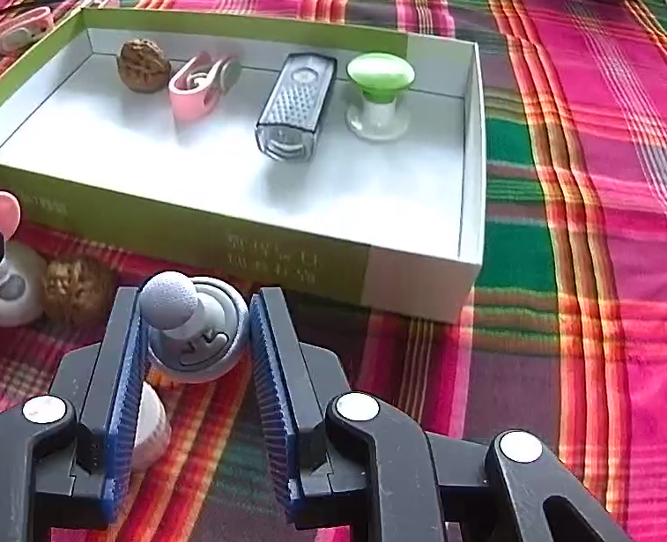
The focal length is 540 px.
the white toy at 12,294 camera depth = 17.6 cm
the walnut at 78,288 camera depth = 17.4 cm
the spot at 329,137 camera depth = 26.0 cm
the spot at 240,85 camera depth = 28.3 cm
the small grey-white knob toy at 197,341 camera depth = 11.4 cm
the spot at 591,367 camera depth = 18.9 cm
